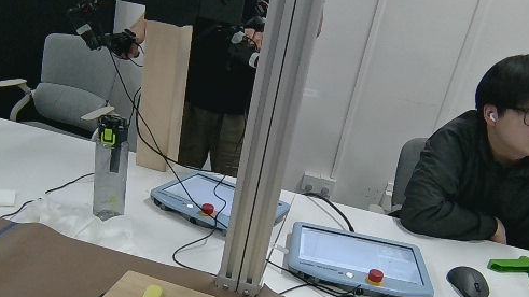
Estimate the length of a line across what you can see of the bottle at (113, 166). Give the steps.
Actual size ~ 6.5 cm
Edge pixels: (95, 166), (126, 167)
Apparent size = sqrt((126 - 95)**2 + (167 - 166)**2) = 31 px
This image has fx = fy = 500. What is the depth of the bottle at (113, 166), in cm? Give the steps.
Depth = focal length * actual size / apparent size = 500 * 6.5 / 31 = 104.8 cm
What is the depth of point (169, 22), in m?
1.25
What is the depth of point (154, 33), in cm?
127.5
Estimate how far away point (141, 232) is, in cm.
109.1
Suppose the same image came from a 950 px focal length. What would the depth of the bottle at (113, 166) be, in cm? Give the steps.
Depth = focal length * actual size / apparent size = 950 * 6.5 / 31 = 199.2 cm
